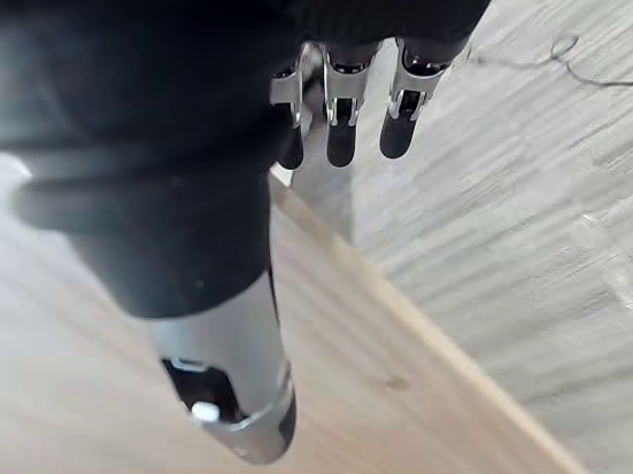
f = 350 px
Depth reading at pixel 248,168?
60mm
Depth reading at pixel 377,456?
256mm
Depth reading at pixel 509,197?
928mm
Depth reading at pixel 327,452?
252mm
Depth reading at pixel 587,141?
860mm
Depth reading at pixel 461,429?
244mm
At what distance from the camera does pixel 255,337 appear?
75mm
